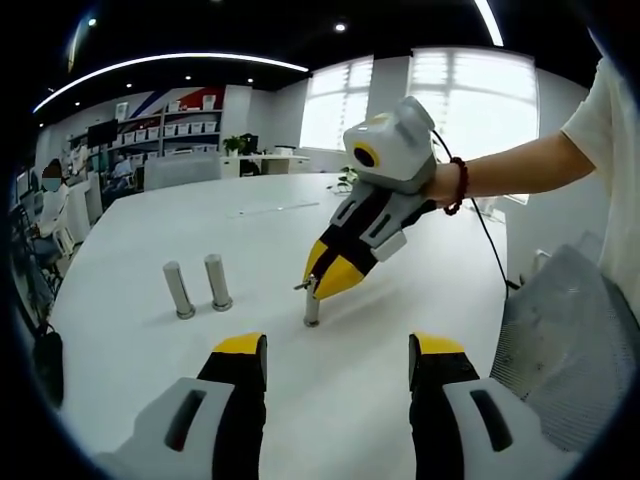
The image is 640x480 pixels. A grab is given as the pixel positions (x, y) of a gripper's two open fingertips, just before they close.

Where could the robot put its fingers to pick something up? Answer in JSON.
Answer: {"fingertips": [[199, 285], [234, 278]]}

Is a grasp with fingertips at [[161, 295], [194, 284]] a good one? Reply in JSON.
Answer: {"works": true}

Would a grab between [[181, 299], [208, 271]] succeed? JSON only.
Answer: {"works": false, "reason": "slips"}

